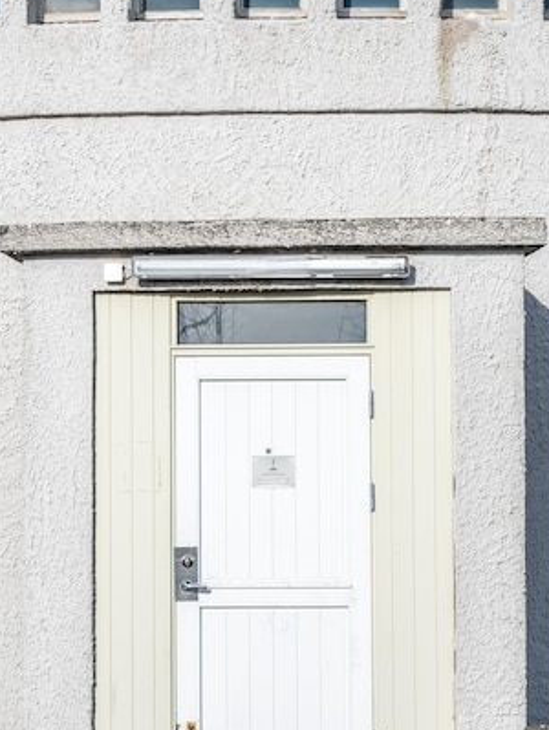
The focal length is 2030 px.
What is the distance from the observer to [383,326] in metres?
11.9

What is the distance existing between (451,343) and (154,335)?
1.75m

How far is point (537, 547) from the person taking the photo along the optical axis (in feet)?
43.8

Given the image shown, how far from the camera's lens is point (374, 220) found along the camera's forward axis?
11.8 meters

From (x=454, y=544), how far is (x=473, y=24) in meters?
3.73

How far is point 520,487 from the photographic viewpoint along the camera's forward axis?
11.9 meters

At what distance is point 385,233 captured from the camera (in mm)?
11821

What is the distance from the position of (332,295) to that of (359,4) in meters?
2.72

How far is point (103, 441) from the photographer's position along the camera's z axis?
12.0 metres

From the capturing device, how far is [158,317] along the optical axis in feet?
39.4

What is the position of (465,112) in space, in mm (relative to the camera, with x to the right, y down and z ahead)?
(1275, -1684, 13493)

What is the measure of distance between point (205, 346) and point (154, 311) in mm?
367

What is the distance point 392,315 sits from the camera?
39.2 ft

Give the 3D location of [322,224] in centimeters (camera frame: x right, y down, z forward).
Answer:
(28, -82, 1179)

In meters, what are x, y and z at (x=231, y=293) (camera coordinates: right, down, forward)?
(-0.25, -0.42, 11.99)

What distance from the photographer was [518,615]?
11.8m

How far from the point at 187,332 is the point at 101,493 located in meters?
1.08

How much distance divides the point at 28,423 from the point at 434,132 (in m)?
3.47
